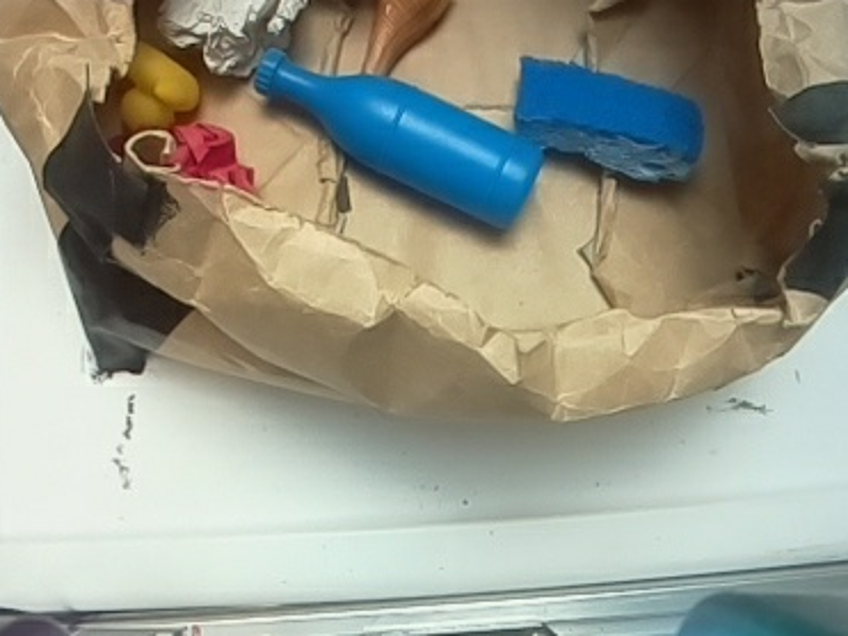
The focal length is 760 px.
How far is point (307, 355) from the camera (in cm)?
20.1
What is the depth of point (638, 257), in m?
0.295
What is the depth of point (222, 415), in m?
0.300
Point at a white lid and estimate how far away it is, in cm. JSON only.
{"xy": [462, 490], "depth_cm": 29.5}
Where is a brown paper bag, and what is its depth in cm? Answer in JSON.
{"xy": [417, 332], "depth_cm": 18.4}
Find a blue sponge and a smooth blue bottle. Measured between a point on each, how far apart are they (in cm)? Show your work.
Blue sponge: at (609, 113), depth ≈ 27.9 cm
Smooth blue bottle: at (398, 136), depth ≈ 28.6 cm
Offset in the image plane ≈ 7.9 cm
Depth offset = 28.6 - 27.9 = 0.7 cm
Total distance = sqrt(offset in the image plane^2 + depth offset^2) = sqrt(7.9^2 + 0.7^2) = 7.9 cm
